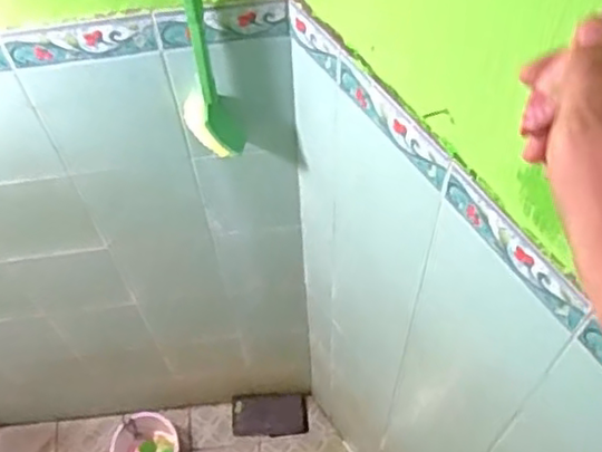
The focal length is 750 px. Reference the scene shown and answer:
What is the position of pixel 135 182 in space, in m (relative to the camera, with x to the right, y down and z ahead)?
(-0.294, -0.077, 1.306)

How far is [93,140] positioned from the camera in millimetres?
1199

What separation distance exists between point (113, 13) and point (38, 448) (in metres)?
1.83

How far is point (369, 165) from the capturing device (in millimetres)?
1017

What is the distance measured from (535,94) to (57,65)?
77.9 centimetres

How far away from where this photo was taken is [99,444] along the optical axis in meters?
2.35

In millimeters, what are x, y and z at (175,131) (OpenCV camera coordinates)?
(-201, -152, 1178)

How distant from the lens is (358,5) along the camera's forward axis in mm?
866

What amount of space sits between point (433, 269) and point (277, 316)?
0.87m

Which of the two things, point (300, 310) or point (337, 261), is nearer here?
point (337, 261)

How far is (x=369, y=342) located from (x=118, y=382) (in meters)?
1.03

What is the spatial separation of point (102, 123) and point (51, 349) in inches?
40.45

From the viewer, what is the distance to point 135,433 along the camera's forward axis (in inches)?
88.78

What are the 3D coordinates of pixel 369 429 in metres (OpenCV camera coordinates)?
(0.167, 0.499, 1.885)

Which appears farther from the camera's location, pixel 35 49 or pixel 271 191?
pixel 271 191

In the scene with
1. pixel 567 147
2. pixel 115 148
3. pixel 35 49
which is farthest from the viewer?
pixel 115 148

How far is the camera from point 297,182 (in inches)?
52.73

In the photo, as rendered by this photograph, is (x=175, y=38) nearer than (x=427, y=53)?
No

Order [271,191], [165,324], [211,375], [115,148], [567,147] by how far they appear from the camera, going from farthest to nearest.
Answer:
1. [211,375]
2. [165,324]
3. [271,191]
4. [115,148]
5. [567,147]

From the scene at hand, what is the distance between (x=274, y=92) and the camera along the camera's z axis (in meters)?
1.14

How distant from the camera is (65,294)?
69.76 inches

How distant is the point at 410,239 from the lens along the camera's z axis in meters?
1.02

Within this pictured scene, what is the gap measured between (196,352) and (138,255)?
22.26 inches
